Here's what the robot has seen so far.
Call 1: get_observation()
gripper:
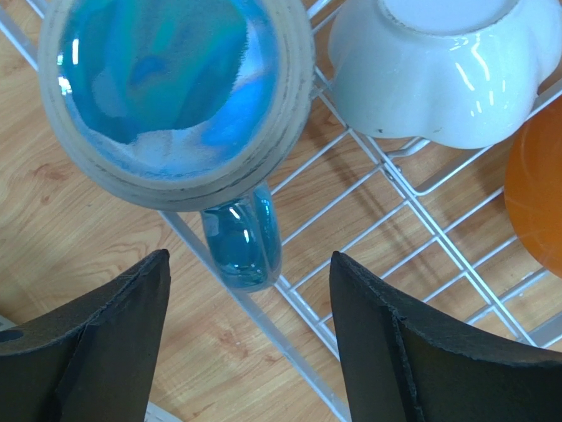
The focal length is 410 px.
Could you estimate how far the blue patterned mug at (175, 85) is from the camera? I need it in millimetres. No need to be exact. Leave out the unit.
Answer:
115
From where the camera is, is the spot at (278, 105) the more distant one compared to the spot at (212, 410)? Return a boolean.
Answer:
False
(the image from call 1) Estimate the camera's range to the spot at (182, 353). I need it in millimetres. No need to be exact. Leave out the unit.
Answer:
303
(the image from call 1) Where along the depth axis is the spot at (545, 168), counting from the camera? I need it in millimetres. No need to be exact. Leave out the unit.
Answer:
204
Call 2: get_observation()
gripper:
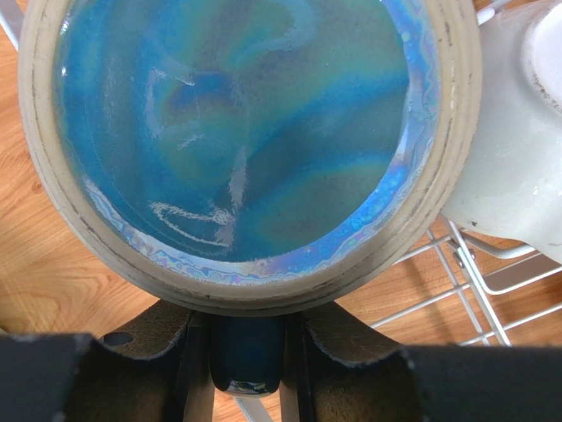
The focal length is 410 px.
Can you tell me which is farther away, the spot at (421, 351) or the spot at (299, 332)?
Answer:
spot at (299, 332)
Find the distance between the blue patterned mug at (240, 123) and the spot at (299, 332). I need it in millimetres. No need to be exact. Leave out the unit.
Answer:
48
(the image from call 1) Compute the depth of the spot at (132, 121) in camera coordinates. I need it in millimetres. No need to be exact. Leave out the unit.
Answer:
116
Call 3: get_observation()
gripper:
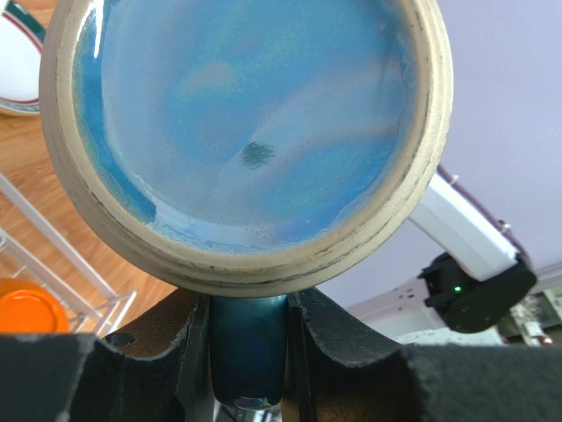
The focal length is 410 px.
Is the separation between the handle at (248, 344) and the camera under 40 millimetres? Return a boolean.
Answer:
False
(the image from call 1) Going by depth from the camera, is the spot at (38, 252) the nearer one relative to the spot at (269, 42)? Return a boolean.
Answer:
False
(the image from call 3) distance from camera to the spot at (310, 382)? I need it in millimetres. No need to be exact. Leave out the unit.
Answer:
74
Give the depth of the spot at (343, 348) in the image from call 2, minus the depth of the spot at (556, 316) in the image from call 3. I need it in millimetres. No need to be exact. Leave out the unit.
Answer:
-3691
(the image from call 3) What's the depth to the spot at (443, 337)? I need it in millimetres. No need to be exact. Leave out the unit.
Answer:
550
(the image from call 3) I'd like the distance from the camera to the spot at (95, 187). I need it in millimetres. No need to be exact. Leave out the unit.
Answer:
87
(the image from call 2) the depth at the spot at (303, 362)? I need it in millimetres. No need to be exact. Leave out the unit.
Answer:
82
